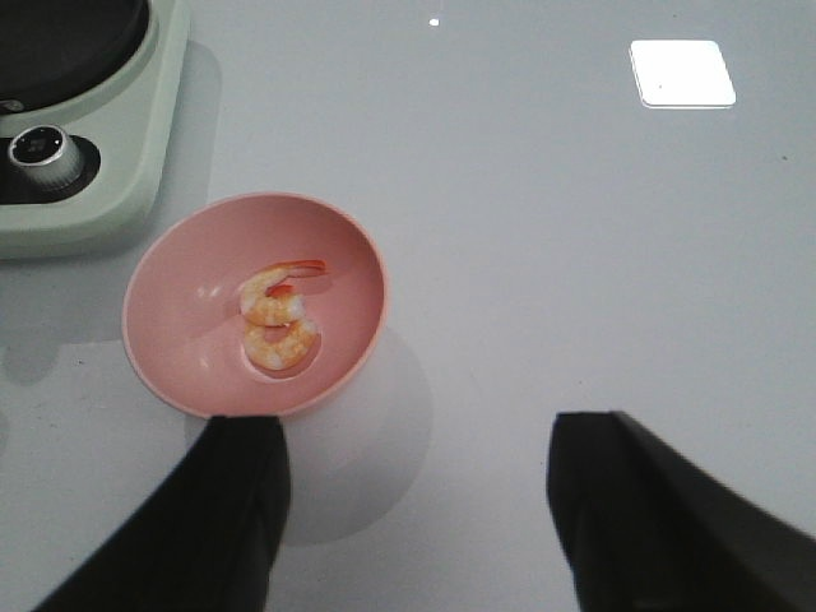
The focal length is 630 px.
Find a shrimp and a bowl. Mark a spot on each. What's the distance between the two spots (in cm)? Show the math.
Shrimp: at (270, 302), depth: about 35.7 cm
Bowl: at (182, 319), depth: about 34.9 cm
Offset in the image plane: about 4.8 cm
Depth offset = 35.7 - 34.9 = 0.8 cm
Distance = sqrt(offset in the image plane^2 + depth offset^2) = sqrt(4.8^2 + 0.8^2) = 4.9 cm
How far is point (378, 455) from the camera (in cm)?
34.1
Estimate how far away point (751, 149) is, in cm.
44.7
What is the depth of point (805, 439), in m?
0.343
